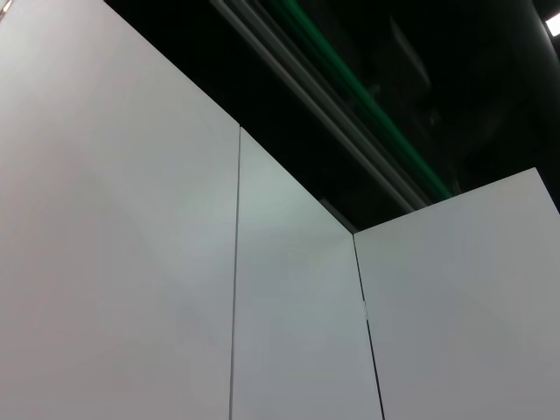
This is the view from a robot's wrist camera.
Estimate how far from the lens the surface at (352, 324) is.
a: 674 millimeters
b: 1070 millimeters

b

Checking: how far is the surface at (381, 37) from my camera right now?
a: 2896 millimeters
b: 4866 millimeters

a

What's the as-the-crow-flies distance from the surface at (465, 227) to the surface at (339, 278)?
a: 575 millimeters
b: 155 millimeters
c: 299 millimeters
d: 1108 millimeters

c

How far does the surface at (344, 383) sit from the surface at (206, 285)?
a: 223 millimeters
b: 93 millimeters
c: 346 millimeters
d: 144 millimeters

c

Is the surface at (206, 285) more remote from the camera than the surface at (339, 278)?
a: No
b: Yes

a

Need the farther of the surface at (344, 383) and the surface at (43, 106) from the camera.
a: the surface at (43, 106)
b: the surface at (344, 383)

b

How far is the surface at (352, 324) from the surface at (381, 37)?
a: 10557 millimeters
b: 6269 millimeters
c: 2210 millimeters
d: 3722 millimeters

c

